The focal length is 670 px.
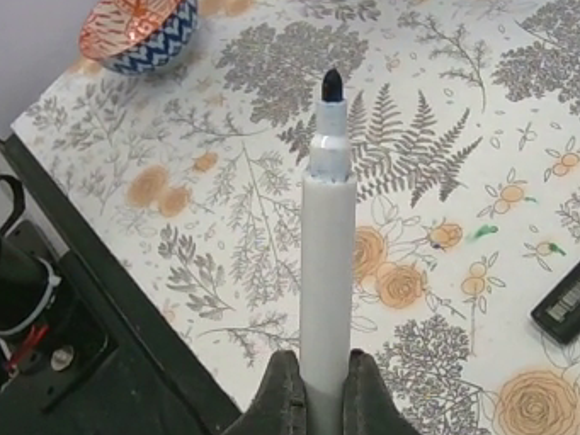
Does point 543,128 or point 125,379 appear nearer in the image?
point 543,128

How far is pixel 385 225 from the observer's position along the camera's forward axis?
406mm

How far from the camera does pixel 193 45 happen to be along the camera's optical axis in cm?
63.7

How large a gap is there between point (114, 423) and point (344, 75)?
293 millimetres

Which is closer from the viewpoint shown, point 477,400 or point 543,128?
point 477,400

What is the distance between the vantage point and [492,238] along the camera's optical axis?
1.192 ft

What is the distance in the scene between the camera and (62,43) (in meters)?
0.762

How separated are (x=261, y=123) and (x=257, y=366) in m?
0.205

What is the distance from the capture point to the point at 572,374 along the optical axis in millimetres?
299

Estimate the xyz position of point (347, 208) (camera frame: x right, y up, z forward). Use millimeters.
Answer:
(10, 1, 112)

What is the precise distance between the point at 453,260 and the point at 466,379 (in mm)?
72

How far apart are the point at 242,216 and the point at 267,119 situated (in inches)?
3.49

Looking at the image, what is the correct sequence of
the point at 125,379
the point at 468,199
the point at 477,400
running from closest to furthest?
the point at 477,400
the point at 468,199
the point at 125,379

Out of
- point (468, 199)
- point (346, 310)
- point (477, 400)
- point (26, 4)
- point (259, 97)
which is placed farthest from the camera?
point (26, 4)

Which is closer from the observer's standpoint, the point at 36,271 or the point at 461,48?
the point at 461,48

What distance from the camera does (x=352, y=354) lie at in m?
0.137

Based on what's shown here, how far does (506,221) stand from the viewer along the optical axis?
365mm

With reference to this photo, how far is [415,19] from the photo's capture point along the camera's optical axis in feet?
1.648

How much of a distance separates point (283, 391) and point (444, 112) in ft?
1.147

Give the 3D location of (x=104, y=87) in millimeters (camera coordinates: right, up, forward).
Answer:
(-178, 124, 674)

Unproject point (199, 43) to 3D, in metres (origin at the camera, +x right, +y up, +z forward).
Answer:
(-0.081, 0.157, 0.634)

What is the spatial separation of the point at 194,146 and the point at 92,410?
0.218 m

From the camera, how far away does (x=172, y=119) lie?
1.915 ft
